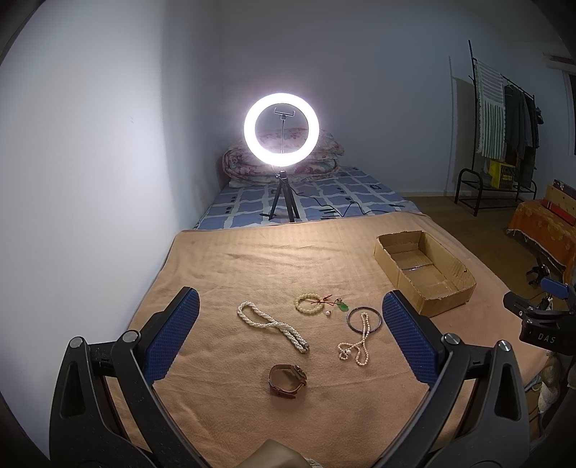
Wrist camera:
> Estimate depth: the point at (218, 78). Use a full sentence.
From the lens, the point at (218, 78) is about 124.4 centimeters away.
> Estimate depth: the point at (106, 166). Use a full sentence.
From the lens, the point at (106, 166) is about 36.1 centimeters away.
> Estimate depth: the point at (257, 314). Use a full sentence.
From the lens, the point at (257, 314) is about 43.3 centimeters away.
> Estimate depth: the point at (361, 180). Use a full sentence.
From the lens, the point at (361, 180) is about 139.3 centimeters away.
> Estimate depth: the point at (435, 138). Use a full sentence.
From the lens, the point at (435, 138) is about 173.3 centimeters away.
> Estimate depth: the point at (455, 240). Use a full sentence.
From the lens, the point at (455, 240) is about 62.2 centimeters away.
